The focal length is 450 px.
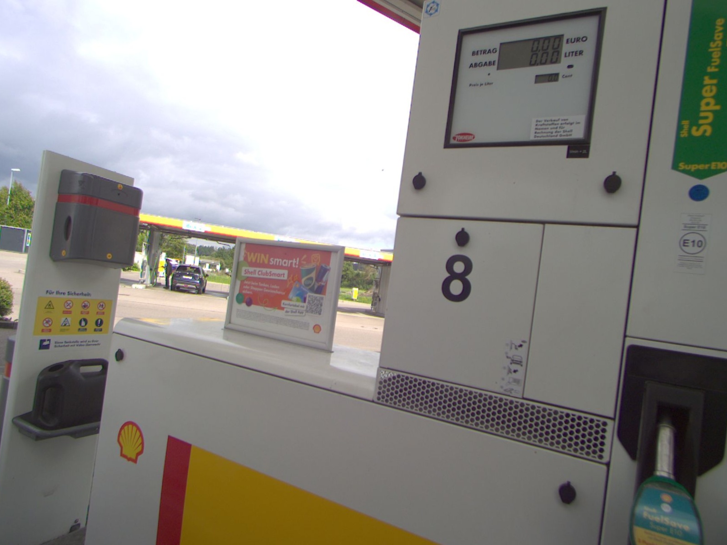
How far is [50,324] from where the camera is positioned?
31.4ft

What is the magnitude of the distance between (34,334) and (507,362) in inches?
386

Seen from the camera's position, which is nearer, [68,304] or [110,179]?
[110,179]

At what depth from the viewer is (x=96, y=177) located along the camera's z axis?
6.72 feet

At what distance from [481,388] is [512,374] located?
217cm

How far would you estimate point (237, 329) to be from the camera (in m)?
13.7

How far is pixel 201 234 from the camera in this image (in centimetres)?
2754

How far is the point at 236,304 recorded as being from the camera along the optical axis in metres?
21.9

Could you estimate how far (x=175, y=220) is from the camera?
23011 millimetres

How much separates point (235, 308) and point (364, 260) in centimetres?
1078

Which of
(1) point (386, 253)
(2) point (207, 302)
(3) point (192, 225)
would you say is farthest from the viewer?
(1) point (386, 253)

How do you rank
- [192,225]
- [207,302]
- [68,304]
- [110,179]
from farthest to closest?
[192,225]
[207,302]
[68,304]
[110,179]

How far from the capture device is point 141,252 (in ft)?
6.68

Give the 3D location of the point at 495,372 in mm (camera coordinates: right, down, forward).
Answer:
(3080, 2259, 10566)

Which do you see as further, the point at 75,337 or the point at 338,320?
the point at 338,320

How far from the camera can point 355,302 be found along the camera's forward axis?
146 ft

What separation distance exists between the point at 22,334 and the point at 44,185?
281 inches

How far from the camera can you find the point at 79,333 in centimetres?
806

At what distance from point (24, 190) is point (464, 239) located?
154 ft

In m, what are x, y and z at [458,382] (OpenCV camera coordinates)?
(1.95, 2.18, 9.31)

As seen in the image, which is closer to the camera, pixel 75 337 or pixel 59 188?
pixel 59 188

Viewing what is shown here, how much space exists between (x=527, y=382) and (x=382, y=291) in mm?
19277

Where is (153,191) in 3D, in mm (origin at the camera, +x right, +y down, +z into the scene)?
(-966, -355, 2026)
